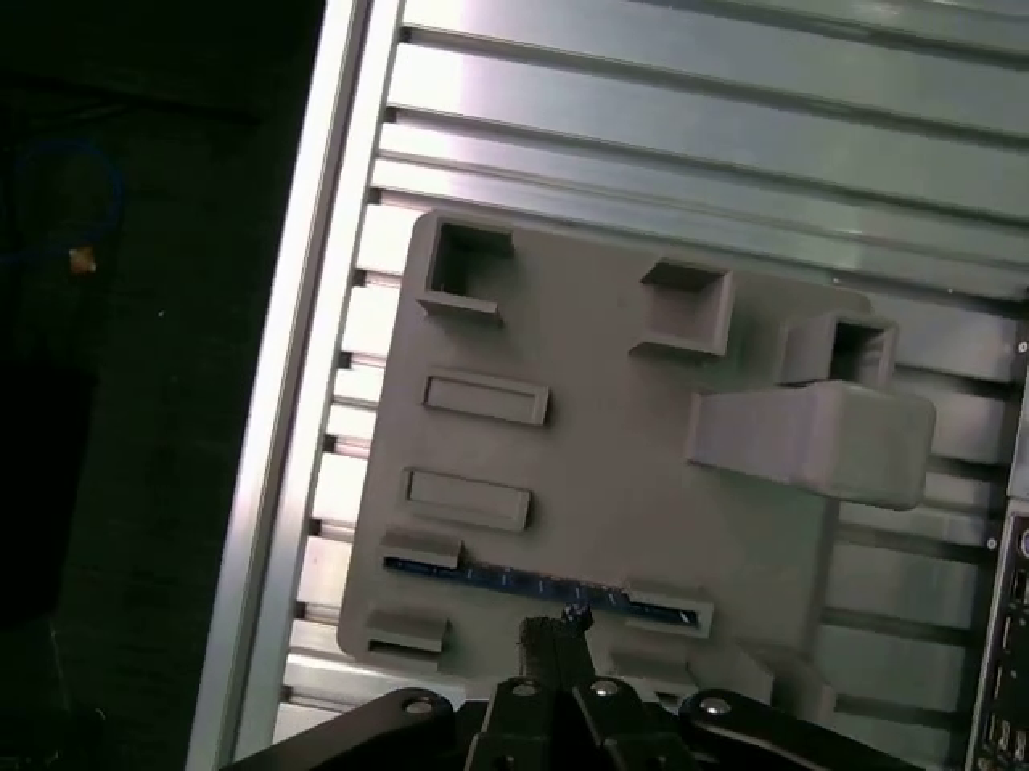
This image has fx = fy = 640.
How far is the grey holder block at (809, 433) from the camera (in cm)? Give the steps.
Physical size ≈ 2.7 cm
Edge pixels: (800, 487), (818, 383)
Apparent size = √((818 - 800)² + (487 - 383)²) = 106 px
Distance = focal length · physical size / apparent size = 640 · 2.7 / 106 = 16.3 cm
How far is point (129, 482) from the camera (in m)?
1.111
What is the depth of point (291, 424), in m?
0.303
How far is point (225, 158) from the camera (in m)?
1.132
